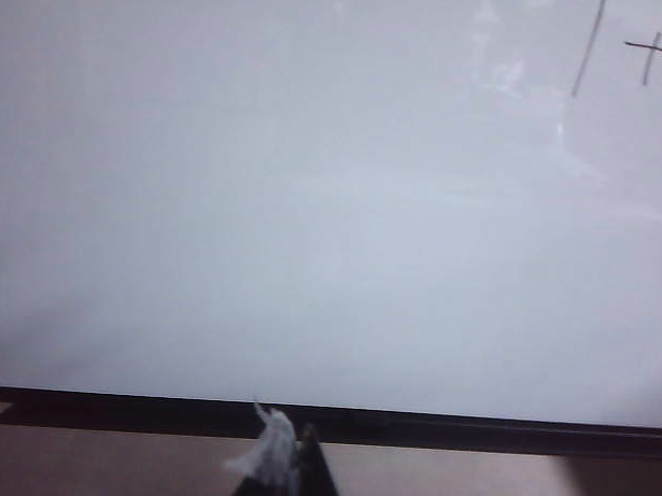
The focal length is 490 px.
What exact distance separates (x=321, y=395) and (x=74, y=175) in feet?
0.885

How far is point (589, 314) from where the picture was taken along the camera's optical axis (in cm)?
41.1

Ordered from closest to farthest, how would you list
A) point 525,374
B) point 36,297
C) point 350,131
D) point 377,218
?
point 350,131
point 377,218
point 36,297
point 525,374

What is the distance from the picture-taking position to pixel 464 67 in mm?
323

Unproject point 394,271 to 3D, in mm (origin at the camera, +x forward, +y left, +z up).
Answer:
(388, -51, -19)

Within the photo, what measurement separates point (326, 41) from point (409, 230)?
0.482ft

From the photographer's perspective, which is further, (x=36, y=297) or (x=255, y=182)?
(x=36, y=297)

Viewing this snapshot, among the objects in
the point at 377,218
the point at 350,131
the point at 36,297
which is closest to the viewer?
the point at 350,131

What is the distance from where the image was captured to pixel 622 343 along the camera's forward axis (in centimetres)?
42.6

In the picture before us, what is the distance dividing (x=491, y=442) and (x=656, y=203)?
0.245 metres

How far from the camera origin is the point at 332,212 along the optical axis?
0.369 metres

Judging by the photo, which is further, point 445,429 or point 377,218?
point 445,429

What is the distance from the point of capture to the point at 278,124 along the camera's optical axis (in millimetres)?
341

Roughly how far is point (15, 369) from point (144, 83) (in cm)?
27.9

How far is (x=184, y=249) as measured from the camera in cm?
38.4

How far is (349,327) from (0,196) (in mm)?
283

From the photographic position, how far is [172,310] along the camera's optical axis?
16.01 inches

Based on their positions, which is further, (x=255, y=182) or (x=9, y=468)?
(x=9, y=468)

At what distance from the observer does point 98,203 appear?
1.216 feet

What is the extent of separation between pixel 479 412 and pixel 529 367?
63 millimetres

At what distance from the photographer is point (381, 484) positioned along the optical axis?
0.401 m

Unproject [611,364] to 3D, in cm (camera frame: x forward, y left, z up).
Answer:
(43.5, -25.2, -10.4)

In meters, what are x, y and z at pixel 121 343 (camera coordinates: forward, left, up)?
(0.421, 0.178, -0.081)
